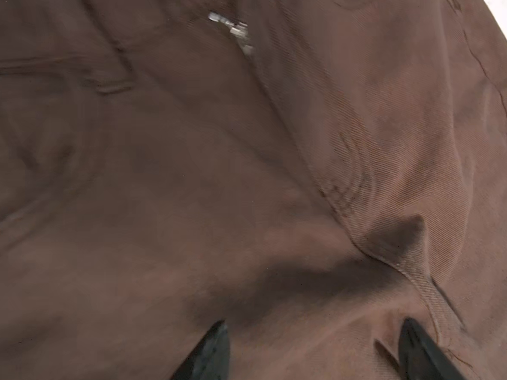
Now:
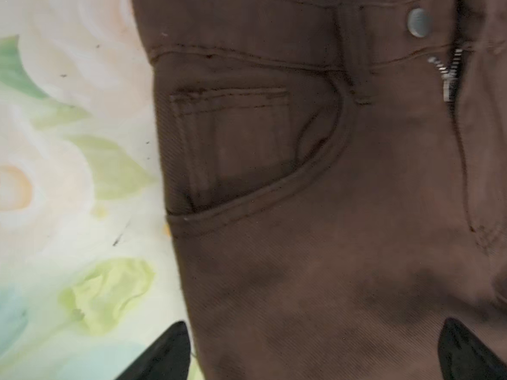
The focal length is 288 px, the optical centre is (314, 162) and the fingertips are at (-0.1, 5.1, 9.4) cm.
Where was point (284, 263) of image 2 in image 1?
[53, 315]
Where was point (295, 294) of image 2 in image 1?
[87, 347]
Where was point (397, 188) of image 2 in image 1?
[204, 178]
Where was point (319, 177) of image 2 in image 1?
[76, 197]
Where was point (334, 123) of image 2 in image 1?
[74, 125]
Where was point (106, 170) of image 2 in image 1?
out of view
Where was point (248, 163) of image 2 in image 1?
out of view
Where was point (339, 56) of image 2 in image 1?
[60, 41]
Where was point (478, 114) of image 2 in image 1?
[288, 66]
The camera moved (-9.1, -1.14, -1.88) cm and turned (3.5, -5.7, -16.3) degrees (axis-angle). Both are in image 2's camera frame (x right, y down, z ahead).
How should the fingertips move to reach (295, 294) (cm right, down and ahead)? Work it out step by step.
Match in image 1: (87, 347)
Lens distortion: small
Corrected for the turn = (87, 347) rotated by (-3.5, 5.7, 16.3) degrees = (82, 292)
Parallax in x = 82 − 295 = -213 px
Pixels from centre = 82 − 314 = -232 px
Depth = (focal length × move right − pixels from centre × move ahead) ÷ parallax = (288 × (-9.1) − (-232) × (-1.88)) ÷ (-213) = (-2620.8 − 436.16) ÷ (-213) = -3056.96 ÷ (-213) = 14.4 cm
Right of the camera ≈ -0.9 cm
Down from the camera ≈ 6.1 cm
Offset = (right, down, depth) − fingertips = (-0.9, 6.1, 14.4) − (-0.1, 5.1, 9.4) = (-0.8, 1.0, 5.0) cm
If I closed now, would that point be between the fingertips? no
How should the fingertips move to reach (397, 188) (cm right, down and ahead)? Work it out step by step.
Match in image 1: (204, 178)
Lens distortion: small
Corrected for the turn = (204, 178) rotated by (-3.5, 5.7, 16.3) degrees = (233, 168)
Parallax in x = 233 − 397 = -164 px
Pixels from centre = 233 − 314 = -81 px
Depth = (focal length × move right − pixels from centre × move ahead) ÷ parallax = (288 × (-9.1) − (-81) × (-1.88)) ÷ (-164) = (-2620.8 − 152.28) ÷ (-164) = -2773.08 ÷ (-164) = 16.9 cm
Right of the camera = (x − centre x) × depth ÷ focal length = (397 − 314) × 16.9 ÷ 288 = 4.9 cm
Down from the camera = (y − centre y) × depth ÷ focal length = (188 − 162) × 16.9 ÷ 288 = 1.5 cm
Offset = (right, down, depth) − fingertips = (4.9, 1.5, 16.9) − (-0.1, 5.1, 9.4) = (5.0, -3.6, 7.5) cm
If I closed now, would that point be between the fingertips? no
